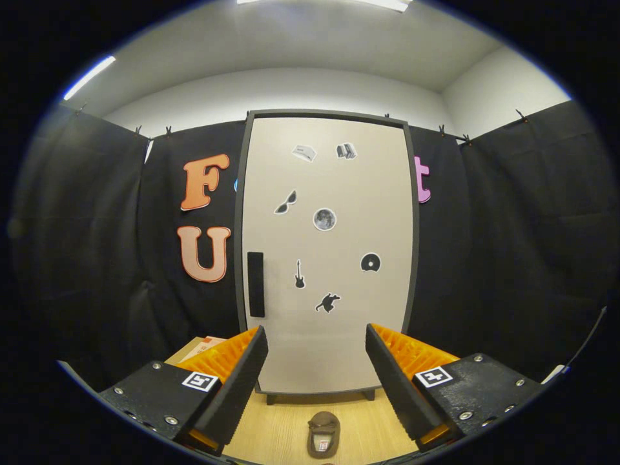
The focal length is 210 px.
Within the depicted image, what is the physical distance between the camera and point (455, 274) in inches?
33.82

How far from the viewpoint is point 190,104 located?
41.89 inches

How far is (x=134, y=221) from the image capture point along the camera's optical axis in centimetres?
87.9

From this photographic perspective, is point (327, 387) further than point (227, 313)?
No

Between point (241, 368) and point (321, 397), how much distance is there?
411 millimetres

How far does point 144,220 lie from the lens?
91.3 centimetres

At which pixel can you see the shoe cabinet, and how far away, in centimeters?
(327,252), 30.8 centimeters

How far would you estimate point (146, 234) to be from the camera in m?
0.91

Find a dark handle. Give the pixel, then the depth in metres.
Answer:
(256, 284), 0.293 metres

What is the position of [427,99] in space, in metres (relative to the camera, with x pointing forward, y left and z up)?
(1.165, -0.933, 1.249)

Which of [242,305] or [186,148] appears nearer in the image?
[242,305]

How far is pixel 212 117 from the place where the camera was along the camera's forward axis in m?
1.06

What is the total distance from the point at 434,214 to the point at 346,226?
799mm

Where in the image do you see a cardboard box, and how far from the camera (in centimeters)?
(197,347), 50.4 centimeters

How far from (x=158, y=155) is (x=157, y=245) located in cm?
61.5

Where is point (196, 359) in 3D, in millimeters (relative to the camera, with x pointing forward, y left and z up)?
(80, 60, -75)

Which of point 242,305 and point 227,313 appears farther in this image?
point 227,313

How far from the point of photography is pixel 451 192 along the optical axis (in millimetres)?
895

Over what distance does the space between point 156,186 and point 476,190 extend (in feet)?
5.73

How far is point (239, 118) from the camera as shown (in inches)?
41.98

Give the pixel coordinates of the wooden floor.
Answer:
[281, 433]
